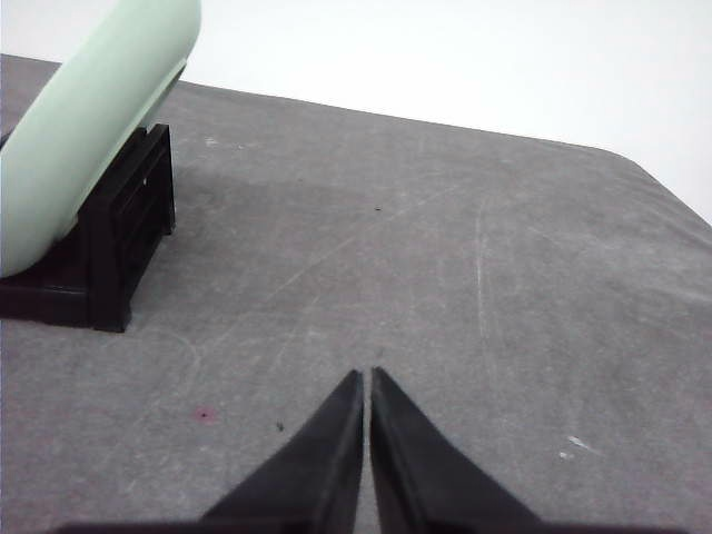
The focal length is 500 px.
Depth-wise, of the spot at (208, 148) and the spot at (371, 490), the nearer is the spot at (371, 490).
Of the spot at (122, 260) and the spot at (516, 272), the more distant from the viewpoint is the spot at (516, 272).
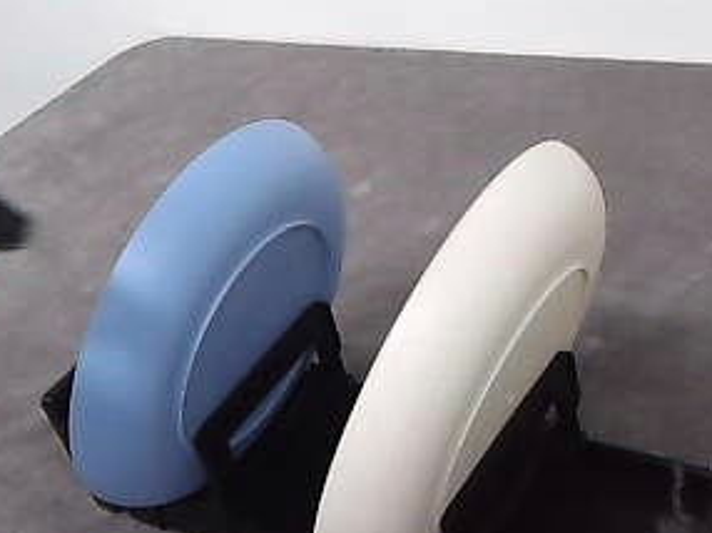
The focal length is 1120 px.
Depth-wise, of the spot at (282, 200) and the spot at (307, 108), the nearer is the spot at (282, 200).
Of the spot at (357, 307) and the spot at (282, 469), the more distant from the viewpoint is the spot at (357, 307).
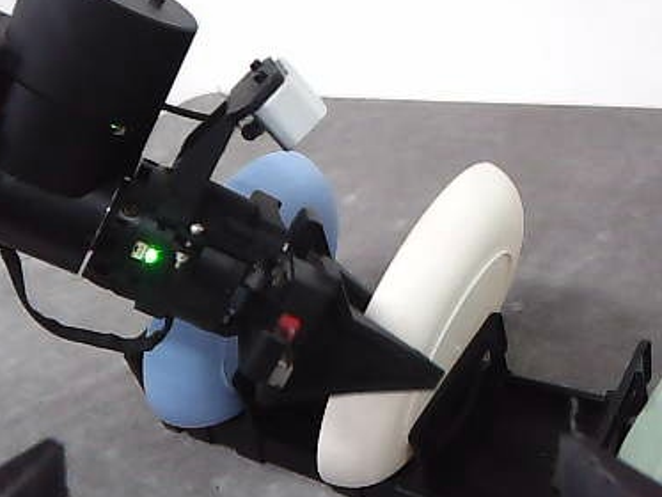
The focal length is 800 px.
Depth-wise, of the spot at (442, 343) and the spot at (334, 173), the nearer is the spot at (442, 343).
Of the spot at (245, 318) and the spot at (535, 164), the more distant from the viewpoint is the spot at (535, 164).
